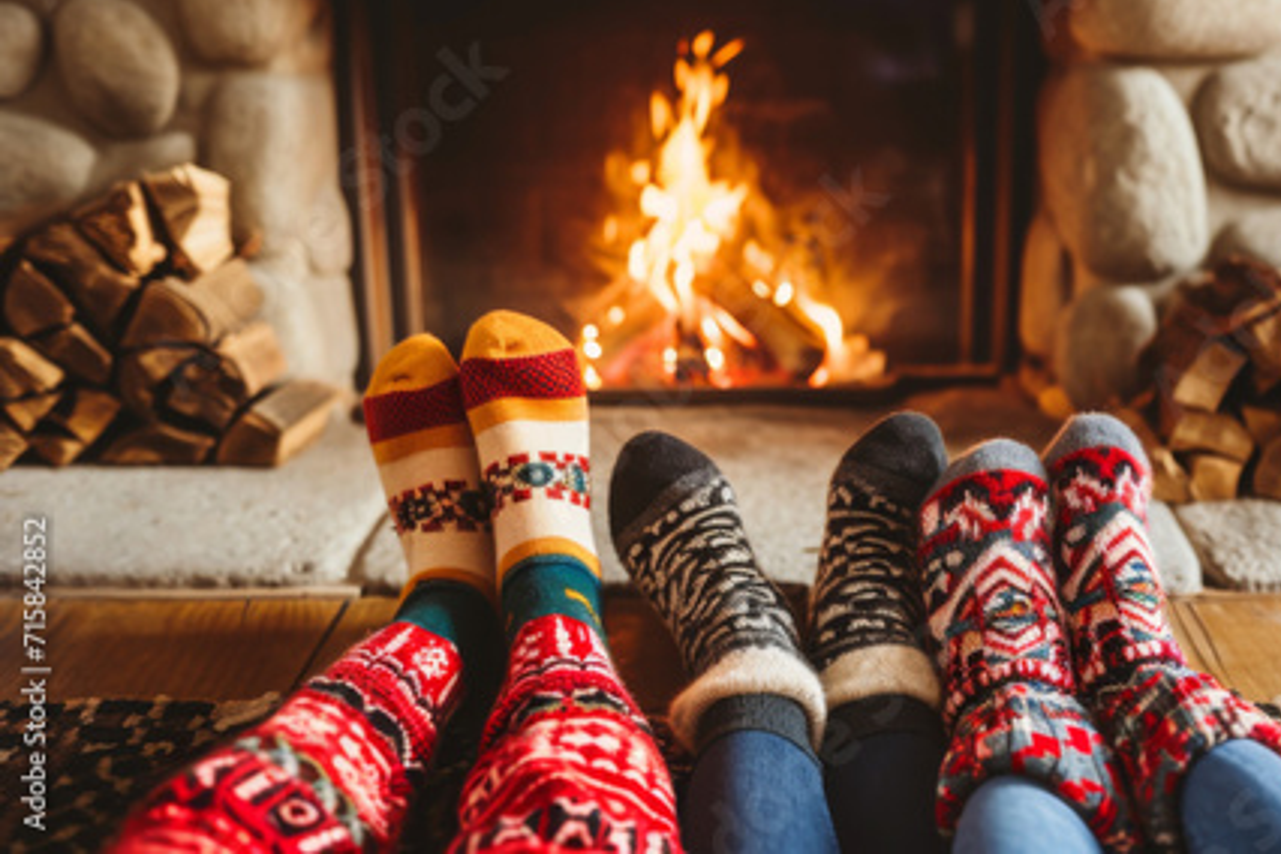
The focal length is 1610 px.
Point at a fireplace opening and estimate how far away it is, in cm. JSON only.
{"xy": [702, 151], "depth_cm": 193.0}
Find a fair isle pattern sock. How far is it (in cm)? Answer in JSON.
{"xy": [533, 467], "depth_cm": 134.7}
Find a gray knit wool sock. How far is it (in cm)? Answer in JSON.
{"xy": [705, 584], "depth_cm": 128.2}
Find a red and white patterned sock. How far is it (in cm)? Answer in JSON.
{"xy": [431, 464], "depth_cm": 139.2}
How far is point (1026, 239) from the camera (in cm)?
194.0
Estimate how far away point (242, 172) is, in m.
1.774
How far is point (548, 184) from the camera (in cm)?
193.8
